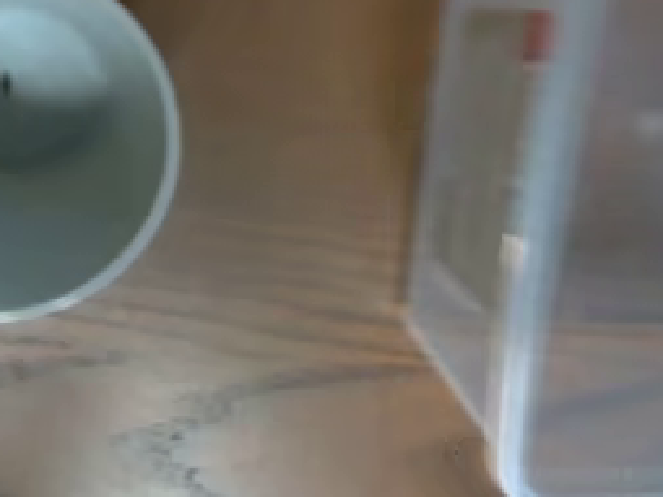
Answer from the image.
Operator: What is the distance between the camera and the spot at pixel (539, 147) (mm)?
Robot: 193 millimeters
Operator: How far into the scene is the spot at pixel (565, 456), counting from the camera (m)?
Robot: 0.346 meters
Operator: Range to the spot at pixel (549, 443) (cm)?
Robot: 34.2 centimeters
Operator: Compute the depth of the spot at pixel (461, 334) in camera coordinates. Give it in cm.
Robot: 31.5 centimeters
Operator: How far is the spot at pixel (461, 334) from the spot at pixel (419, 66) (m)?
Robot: 0.099 meters
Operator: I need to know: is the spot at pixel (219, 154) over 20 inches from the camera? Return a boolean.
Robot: false
